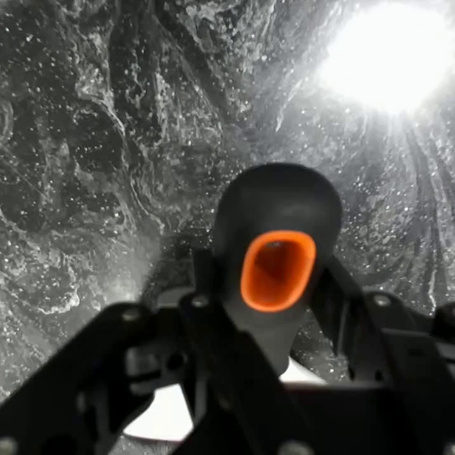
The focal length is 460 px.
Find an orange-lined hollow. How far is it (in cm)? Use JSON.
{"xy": [281, 253], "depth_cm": 14.9}
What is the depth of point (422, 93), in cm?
25.3
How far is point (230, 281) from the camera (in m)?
0.152
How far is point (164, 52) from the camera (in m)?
0.249
